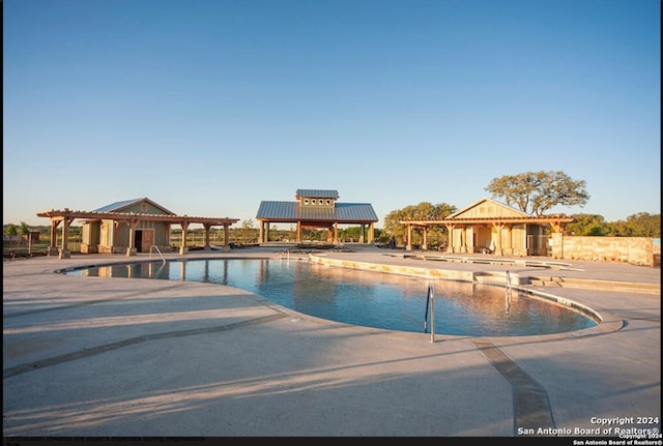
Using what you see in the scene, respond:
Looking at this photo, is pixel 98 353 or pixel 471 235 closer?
pixel 98 353

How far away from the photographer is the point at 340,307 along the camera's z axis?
8.92 metres

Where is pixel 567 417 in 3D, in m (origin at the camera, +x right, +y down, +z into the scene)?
(2.08, 1.72, 2.91)

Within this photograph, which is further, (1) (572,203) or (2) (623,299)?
(1) (572,203)

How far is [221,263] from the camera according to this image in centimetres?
2003

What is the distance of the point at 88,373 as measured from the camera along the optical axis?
12.6 feet

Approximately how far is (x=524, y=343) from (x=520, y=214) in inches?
894

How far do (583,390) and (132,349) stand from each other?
5.57 m

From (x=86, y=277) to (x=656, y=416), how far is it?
14954 millimetres

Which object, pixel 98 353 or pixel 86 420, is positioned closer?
pixel 86 420

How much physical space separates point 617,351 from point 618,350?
0.07 meters

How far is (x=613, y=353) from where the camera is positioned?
182 inches

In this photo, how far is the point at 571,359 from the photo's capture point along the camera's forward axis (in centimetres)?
441

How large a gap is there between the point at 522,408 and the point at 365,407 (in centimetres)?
147

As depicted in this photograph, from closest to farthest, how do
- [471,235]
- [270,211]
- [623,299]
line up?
1. [623,299]
2. [471,235]
3. [270,211]

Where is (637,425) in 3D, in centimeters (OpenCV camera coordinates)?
(258, 171, 279)

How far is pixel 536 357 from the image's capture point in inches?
177

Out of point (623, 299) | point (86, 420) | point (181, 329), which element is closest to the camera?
point (86, 420)

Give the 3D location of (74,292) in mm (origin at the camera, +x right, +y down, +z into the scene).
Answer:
(-7105, 1916, 9125)

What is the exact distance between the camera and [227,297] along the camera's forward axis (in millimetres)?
8664

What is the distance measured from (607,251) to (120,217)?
31.2m

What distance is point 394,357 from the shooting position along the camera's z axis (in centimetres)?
446

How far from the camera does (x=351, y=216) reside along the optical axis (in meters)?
35.5
